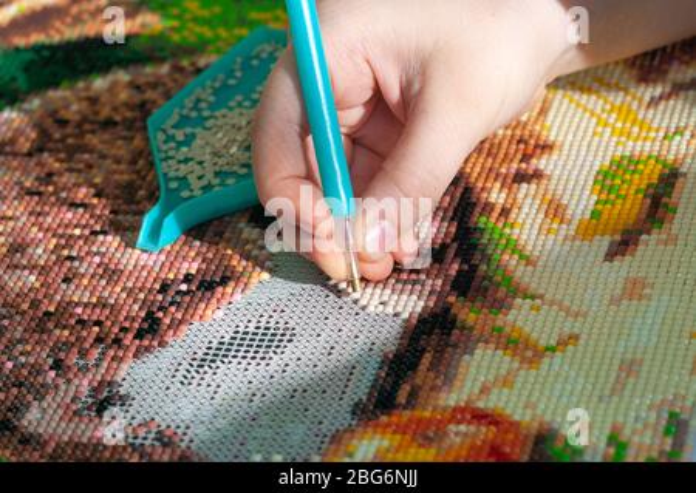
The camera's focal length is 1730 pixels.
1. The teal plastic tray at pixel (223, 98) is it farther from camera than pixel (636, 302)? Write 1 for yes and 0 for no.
1
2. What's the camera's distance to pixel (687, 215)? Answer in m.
Maybe 0.499 m.
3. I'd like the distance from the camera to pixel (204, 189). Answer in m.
Pixel (204, 189) sits about 0.533 m away.
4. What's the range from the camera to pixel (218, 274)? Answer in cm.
Estimated at 50.6 cm.
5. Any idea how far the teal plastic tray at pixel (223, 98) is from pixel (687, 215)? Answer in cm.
It's about 16.2 cm.
